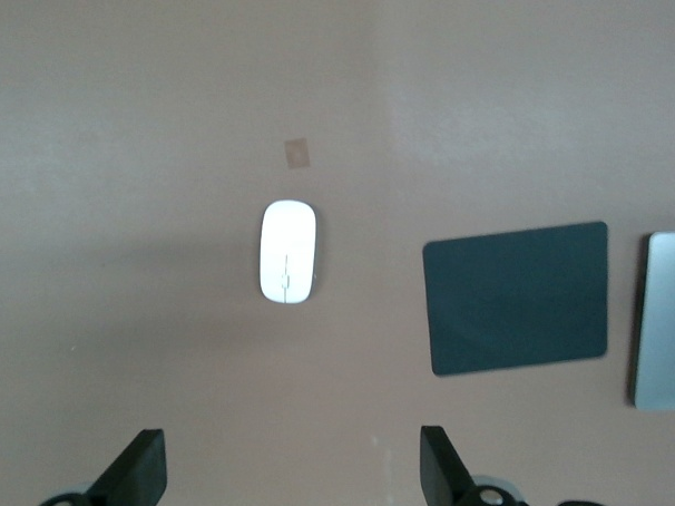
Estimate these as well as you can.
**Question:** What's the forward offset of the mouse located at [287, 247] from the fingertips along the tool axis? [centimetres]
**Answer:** 30.8 centimetres

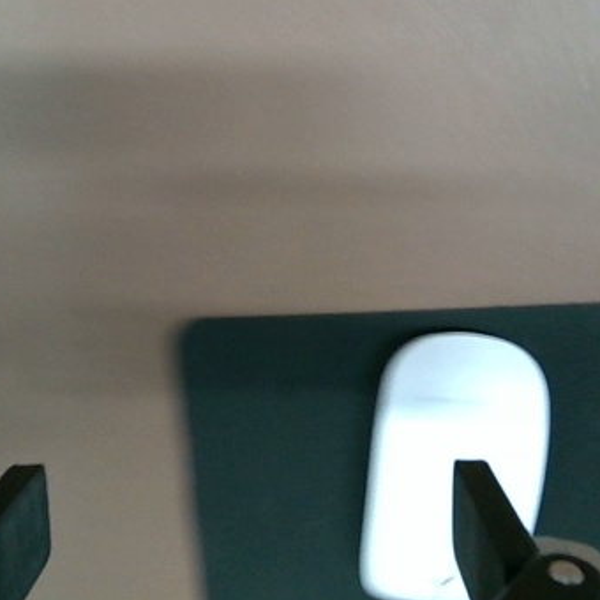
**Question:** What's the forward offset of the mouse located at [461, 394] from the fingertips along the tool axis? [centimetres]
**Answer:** 7.4 centimetres

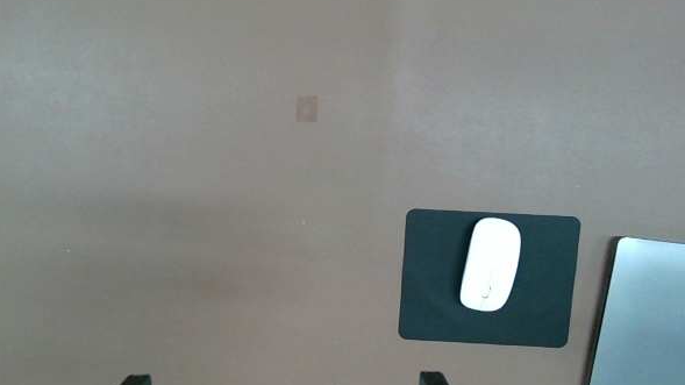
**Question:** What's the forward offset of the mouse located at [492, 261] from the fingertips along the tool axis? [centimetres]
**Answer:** 36.2 centimetres

